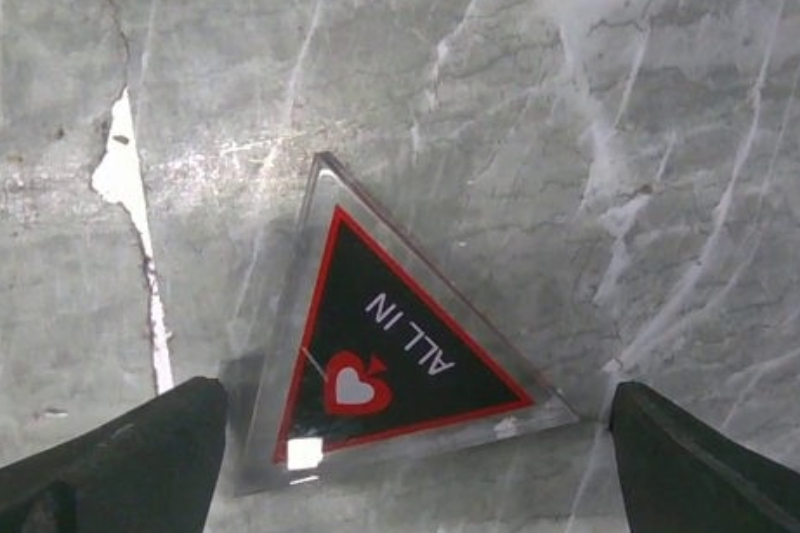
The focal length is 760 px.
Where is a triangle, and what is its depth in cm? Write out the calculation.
Pixel: (394, 381)
Opposite edges: (346, 174), (407, 457)
Apparent span = √((407 − 346)² + (457 − 174)²) = 289 px
Real span ≈ 5.9 cm
Depth = focal length × real span / apparent span = 760 × 5.9 / 289 = 15.5 cm
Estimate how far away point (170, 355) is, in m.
0.154
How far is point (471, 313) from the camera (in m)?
0.148
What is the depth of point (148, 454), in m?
0.110
